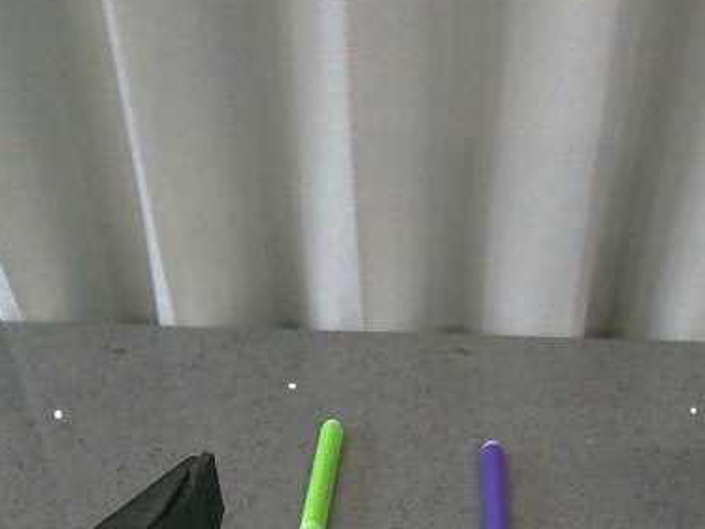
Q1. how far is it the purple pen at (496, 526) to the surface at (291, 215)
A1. Roughly 0.319 metres

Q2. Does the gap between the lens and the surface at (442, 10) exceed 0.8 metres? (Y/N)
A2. N

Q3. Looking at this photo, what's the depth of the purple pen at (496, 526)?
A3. Roughly 0.436 metres

